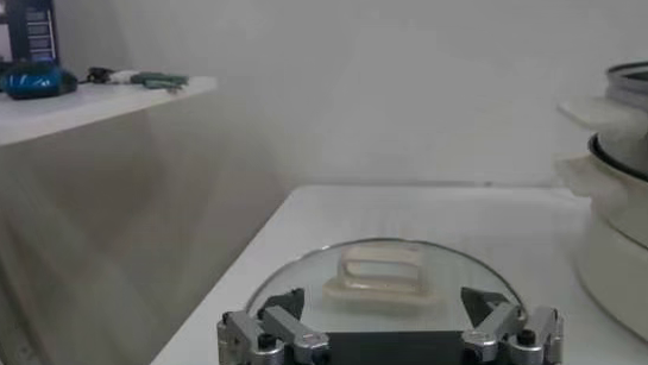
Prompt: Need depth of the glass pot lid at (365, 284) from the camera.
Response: The camera is 38.4 cm from the glass pot lid at (365, 284).

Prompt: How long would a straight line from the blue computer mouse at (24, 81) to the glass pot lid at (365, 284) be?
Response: It's about 43.6 cm.

